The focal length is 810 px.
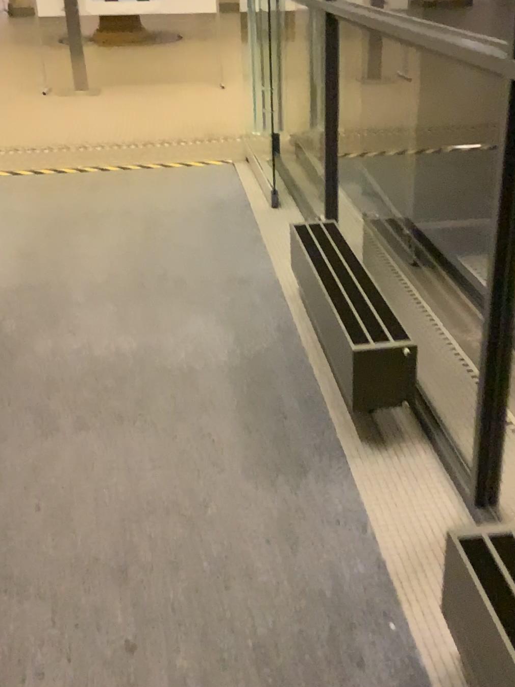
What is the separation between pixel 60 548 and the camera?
2072 mm

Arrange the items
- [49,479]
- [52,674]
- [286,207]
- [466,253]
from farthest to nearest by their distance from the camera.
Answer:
[286,207]
[466,253]
[49,479]
[52,674]

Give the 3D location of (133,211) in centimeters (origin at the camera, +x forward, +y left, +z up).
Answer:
(455, 70, 74)

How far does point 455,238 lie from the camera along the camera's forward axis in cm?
396

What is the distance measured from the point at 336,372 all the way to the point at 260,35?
235 cm

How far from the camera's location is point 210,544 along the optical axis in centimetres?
207

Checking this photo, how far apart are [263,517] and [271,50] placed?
3012 millimetres

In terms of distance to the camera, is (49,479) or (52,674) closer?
(52,674)

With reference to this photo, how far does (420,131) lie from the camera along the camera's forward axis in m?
3.61

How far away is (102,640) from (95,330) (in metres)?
1.59

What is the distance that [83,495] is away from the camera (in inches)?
89.3

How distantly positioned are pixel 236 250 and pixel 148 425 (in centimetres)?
156

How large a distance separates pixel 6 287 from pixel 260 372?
55.4 inches

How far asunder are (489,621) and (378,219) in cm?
243

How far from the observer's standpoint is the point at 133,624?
1.84 meters

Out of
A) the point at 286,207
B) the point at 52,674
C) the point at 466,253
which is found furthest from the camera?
the point at 286,207

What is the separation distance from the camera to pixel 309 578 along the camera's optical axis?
1938mm

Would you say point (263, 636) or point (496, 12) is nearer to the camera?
point (263, 636)

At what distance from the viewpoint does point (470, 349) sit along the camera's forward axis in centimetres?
248

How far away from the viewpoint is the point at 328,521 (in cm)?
212

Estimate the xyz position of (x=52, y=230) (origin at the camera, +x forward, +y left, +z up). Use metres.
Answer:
(4.31, 1.08, 0.60)

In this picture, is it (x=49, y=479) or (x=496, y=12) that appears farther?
(x=496, y=12)

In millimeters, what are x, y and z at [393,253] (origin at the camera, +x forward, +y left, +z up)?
(3289, -559, 368)
